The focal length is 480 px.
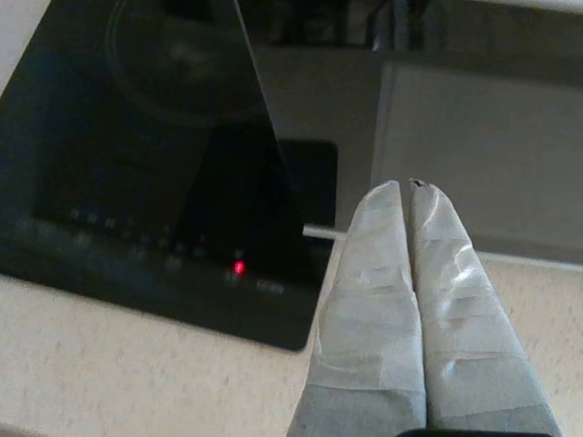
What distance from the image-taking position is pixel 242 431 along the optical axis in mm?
339

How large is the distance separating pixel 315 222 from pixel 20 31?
304mm

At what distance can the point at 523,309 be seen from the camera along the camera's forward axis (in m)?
0.345

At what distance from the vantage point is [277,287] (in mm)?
356

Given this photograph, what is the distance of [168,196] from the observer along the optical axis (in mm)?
378

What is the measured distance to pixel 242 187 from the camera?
1.218 feet

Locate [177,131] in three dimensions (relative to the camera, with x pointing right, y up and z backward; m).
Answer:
(-0.087, 0.068, -0.390)

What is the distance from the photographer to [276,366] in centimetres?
34.7

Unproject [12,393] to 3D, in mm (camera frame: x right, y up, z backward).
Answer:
(-192, -122, -360)

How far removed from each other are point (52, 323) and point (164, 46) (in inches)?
9.04

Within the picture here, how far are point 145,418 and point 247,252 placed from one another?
13.2 cm

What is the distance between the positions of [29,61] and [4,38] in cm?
3.6

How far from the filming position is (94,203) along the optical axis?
386 mm

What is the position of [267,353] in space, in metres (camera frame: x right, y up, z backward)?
(-0.016, -0.096, -0.350)

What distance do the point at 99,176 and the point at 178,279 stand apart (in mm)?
103

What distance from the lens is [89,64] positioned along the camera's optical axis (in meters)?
0.418

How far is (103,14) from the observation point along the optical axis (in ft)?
1.405

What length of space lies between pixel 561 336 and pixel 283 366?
0.208 metres
